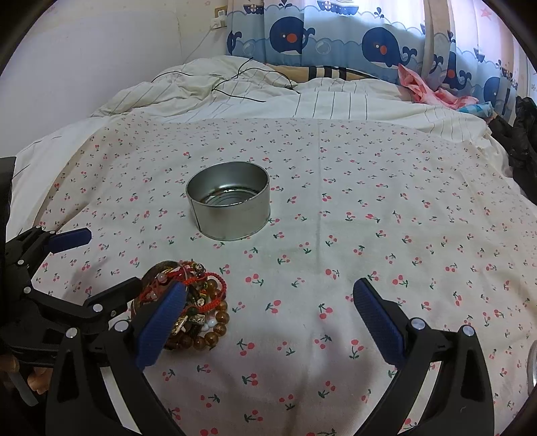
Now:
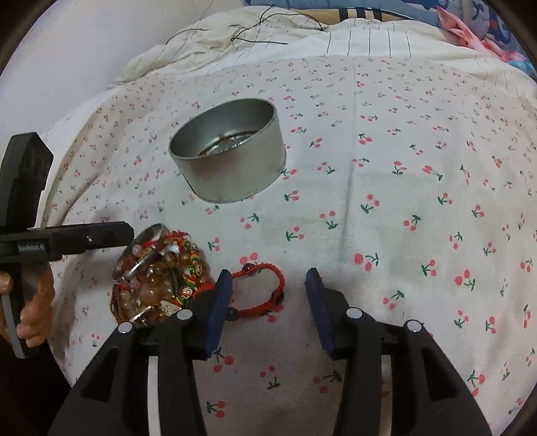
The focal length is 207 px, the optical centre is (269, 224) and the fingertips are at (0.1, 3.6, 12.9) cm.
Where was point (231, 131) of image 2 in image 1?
[226, 184]
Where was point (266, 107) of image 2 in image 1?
[258, 170]
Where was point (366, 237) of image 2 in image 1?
[331, 259]
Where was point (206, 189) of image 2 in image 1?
[213, 230]
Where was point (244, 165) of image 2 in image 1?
[247, 215]
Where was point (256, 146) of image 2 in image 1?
[257, 203]
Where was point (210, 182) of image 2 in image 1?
[218, 225]
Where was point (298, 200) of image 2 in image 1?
[283, 237]
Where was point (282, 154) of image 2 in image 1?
[268, 207]
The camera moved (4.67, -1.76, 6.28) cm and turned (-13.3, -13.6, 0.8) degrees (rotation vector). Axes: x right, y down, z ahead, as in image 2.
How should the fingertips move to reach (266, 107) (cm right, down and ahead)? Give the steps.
In image 1: (258, 170)
Lens distortion: large, but it mostly cancels out here
Without the rotation = (258, 170) rotated by (13.3, 13.6, -0.8) degrees = (308, 113)
Parallax in x = 308 - 266 = 42 px
Pixels from centre = 308 - 269 = 39 px
Depth = (focal length * move right - pixels from centre * move ahead) / parallax = (207 * 4.67 - 39 * 6.28) / 42 = (966.69 - 244.92) / 42 = 721.77 / 42 = 17.2 cm
Right of the camera ~ -0.3 cm
Down from the camera ~ -11.0 cm
From the fingertips = (right, down, depth) - fingertips = (-0.3, -11.0, 17.2) - (0.1, 3.6, 12.9) = (-0.4, -14.6, 4.3) cm
If I closed now, would that point be between the fingertips? no
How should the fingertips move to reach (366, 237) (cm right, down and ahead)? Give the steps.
In image 1: (331, 259)
Lens distortion: too large to triangulate
Estimated depth ~ 11.9 cm
Right of the camera ~ 6.1 cm
Down from the camera ~ 0.8 cm
From the fingertips = (right, down, depth) - fingertips = (6.1, 0.8, 11.9) - (0.1, 3.6, 12.9) = (6.0, -2.8, -1.0) cm
If I closed now, would that point be between the fingertips? no
